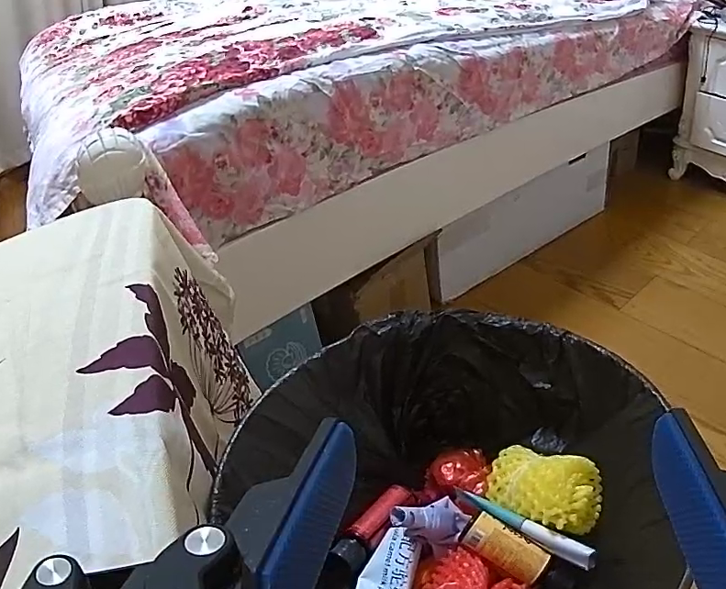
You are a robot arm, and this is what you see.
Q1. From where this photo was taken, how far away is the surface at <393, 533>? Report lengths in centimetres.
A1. 32.8 cm

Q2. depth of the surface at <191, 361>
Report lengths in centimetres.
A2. 40.5 cm

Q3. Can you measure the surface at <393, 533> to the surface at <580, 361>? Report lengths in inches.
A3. 6.4 in

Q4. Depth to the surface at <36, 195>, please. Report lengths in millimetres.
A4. 669 mm

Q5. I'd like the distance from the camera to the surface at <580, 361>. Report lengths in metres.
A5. 0.341 m

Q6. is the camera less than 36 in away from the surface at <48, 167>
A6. yes

